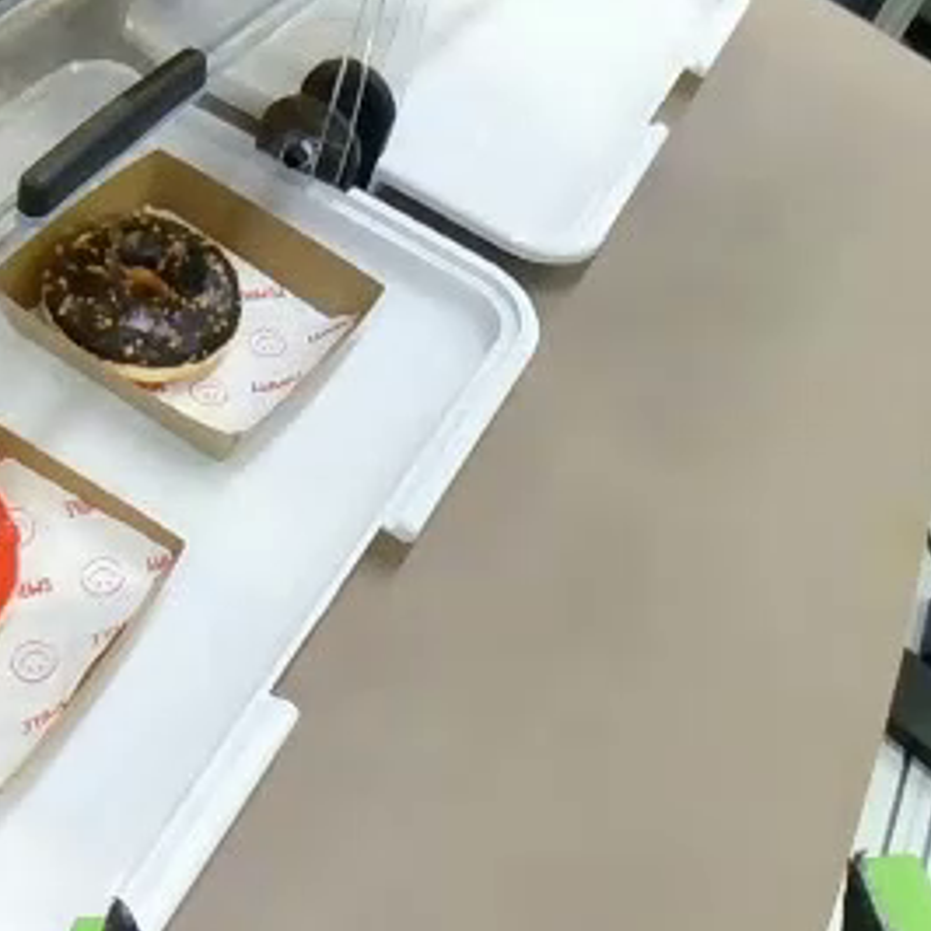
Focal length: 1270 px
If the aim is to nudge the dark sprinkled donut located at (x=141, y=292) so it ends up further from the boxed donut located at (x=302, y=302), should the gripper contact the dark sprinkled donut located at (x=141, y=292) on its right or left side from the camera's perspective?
right
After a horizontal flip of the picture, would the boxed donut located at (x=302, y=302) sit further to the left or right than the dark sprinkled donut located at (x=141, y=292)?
left
